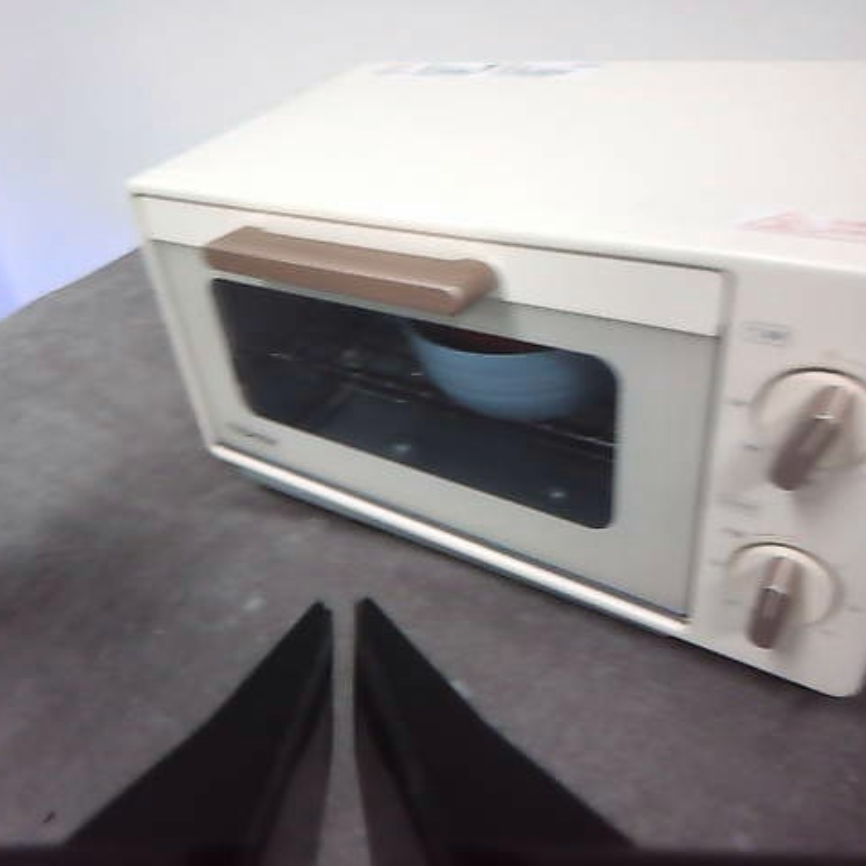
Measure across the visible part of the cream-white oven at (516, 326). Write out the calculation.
Actual size ~ 28.1 cm
Edges: (516, 64), (516, 576)
Size in pixels = 576 - 64 = 512 px
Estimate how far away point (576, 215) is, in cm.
28.6
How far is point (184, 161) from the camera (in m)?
0.417
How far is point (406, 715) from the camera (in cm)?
8.6
